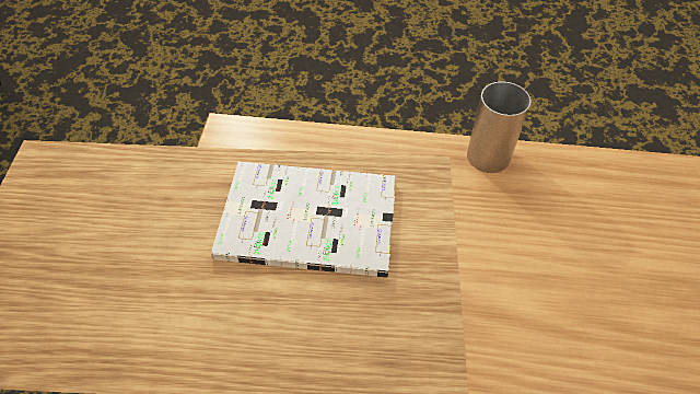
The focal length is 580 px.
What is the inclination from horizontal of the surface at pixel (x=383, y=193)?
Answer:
about 0 deg
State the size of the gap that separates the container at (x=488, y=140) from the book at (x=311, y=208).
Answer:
about 111 millimetres
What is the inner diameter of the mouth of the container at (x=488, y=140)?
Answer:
about 58 millimetres
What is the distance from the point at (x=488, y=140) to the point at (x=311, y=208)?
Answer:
about 245 millimetres
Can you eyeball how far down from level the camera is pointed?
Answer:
about 53 deg
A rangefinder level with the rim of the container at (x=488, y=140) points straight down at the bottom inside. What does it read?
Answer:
about 109 millimetres
